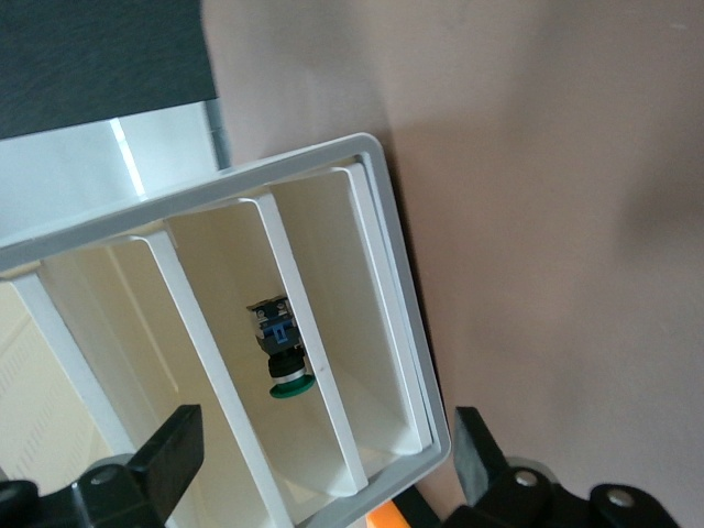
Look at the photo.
> Where in the image do you see the green-capped push button, and how far from the camera (in cm)? If something is missing from the image, reply NOT_FOUND.
[284, 354], 34 cm
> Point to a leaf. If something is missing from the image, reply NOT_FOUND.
NOT_FOUND
